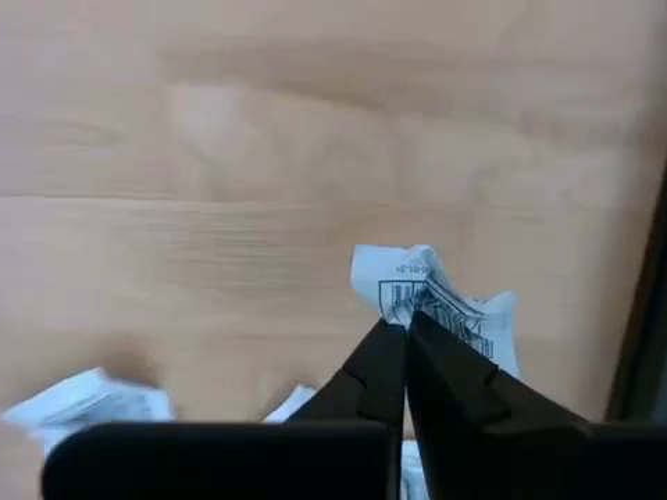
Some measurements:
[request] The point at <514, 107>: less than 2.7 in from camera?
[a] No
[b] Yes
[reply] [a] No
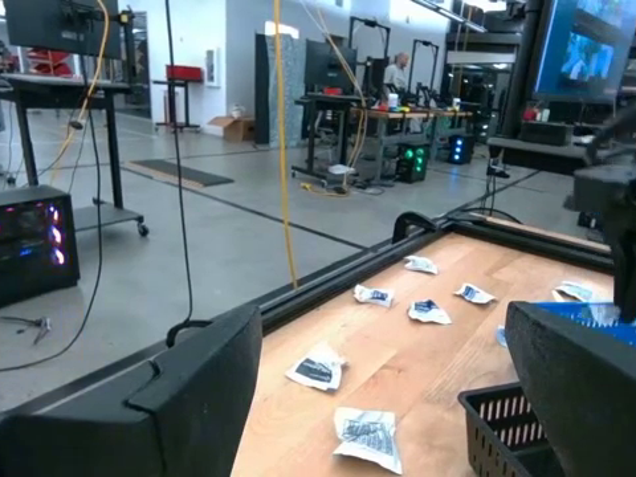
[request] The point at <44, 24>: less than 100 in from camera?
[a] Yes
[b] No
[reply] [a] Yes
